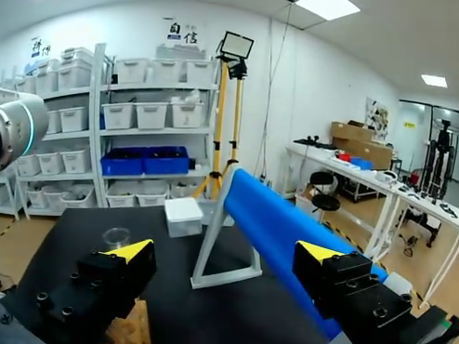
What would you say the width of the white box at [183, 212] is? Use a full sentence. The white box at [183, 212] is approximately 105 mm in width.
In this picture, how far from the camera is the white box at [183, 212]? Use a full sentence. In camera coordinates, the white box at [183, 212] has a depth of 566 mm.
